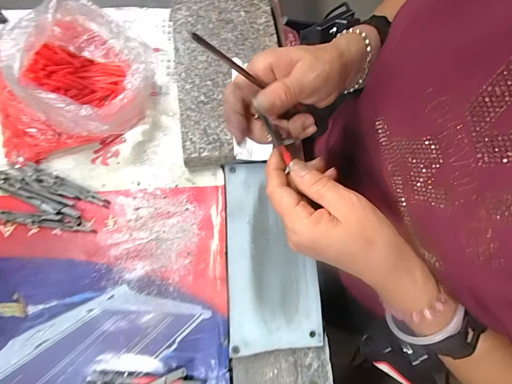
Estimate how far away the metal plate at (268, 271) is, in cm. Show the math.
Edges: (263, 163), (267, 352)
Real span ≈ 20.0 cm
Span in the image = √((267 - 263)² + (352 - 163)²) = 189 px
Focal length ≈ 310 px
Distance = focal length × real span / span in the image = 310 × 20.0 / 189 = 32.8 cm
